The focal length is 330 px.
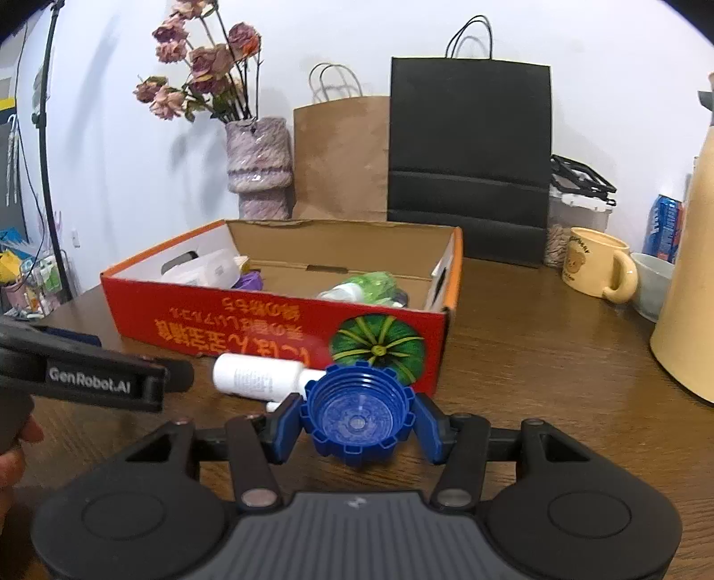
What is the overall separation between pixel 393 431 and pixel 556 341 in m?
0.230

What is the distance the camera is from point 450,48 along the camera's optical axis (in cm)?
43.3

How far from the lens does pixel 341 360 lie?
210 mm

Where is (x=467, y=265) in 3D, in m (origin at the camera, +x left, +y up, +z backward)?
(-0.159, 0.084, -0.466)

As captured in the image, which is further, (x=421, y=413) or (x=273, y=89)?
(x=273, y=89)

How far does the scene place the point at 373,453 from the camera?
12.5cm

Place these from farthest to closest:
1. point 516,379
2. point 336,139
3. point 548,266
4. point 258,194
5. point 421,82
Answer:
point 258,194 > point 336,139 > point 548,266 > point 421,82 > point 516,379

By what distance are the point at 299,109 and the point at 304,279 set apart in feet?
1.317

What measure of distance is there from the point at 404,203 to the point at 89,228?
140.8cm

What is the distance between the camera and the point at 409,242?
38.8cm

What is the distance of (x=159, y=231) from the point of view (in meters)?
0.901

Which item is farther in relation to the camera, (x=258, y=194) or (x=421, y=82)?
(x=258, y=194)

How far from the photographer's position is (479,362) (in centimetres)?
25.5

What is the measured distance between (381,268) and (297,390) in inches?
9.85

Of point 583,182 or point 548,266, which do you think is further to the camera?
point 548,266

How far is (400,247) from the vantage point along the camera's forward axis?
1.295ft

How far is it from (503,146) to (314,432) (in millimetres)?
473

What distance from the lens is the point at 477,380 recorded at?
23.6cm

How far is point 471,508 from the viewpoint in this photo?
0.054 metres

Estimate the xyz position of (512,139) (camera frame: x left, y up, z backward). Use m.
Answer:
(-0.225, 0.269, -0.395)

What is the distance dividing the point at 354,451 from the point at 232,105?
671 millimetres

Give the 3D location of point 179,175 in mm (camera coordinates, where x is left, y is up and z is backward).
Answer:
(509, 418, -776)

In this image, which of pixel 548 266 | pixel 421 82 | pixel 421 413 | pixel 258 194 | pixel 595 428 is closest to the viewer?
pixel 421 413
